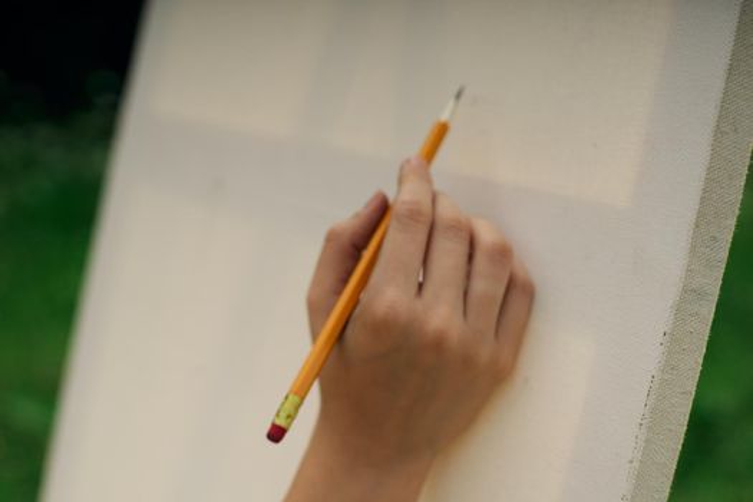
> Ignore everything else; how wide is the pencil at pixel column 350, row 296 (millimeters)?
7 mm
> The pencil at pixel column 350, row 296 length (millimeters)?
172 mm
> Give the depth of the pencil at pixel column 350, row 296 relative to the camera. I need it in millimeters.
588 mm
